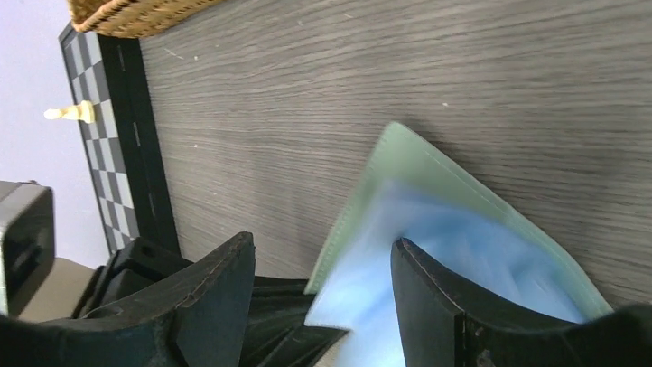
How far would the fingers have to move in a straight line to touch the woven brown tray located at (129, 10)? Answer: 20.8 cm.
